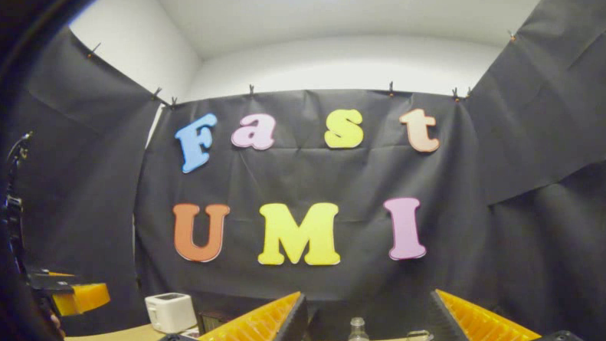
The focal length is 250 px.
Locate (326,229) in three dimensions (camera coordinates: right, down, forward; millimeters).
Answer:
(95, 280, 1007)

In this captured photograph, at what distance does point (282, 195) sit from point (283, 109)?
53.6 cm

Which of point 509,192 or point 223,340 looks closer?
point 223,340

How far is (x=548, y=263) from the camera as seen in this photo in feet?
1.47

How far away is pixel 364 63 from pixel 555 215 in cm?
176.5

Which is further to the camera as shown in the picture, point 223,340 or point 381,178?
point 381,178

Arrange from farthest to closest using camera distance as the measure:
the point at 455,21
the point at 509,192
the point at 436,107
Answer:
the point at 455,21 → the point at 436,107 → the point at 509,192

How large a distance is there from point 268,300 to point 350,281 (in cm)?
36.4

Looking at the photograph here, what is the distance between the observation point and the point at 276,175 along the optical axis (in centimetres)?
114.4

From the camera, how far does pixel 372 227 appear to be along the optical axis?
971 millimetres

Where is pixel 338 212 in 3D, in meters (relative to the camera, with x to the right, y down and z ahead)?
(0.148, 0.204, 1.032)

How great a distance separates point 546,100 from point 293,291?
4.379 feet

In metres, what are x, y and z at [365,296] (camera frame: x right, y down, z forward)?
(0.228, 0.578, 0.852)

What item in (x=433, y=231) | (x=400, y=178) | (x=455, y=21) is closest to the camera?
(x=433, y=231)

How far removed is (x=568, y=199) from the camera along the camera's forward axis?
0.41 m

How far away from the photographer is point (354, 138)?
1.17 m

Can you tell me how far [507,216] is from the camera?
729 millimetres

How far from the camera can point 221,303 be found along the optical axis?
2.979 ft

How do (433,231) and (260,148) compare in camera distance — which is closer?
(433,231)

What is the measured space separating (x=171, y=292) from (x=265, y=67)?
76.39 inches

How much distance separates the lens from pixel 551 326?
0.32 m

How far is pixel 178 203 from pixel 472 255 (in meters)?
1.41

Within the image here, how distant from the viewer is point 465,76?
158.9 centimetres
